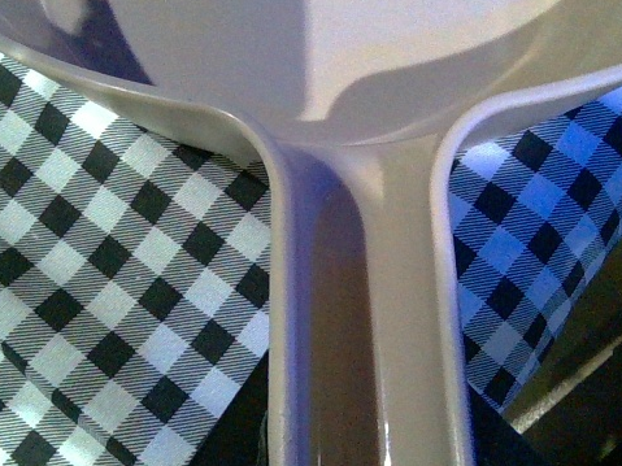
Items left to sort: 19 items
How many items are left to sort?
There are 19 items left to sort.
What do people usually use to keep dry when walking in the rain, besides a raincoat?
An umbrella
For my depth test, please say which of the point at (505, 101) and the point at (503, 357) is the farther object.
The point at (503, 357).
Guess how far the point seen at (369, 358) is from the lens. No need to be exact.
9 cm.
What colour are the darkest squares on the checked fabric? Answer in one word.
Black
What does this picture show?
A smooth, pale plastic-looking object with a wide curved top and a narrow stem-like part fills the middle of the view, in front of black-and-white checked fabric.
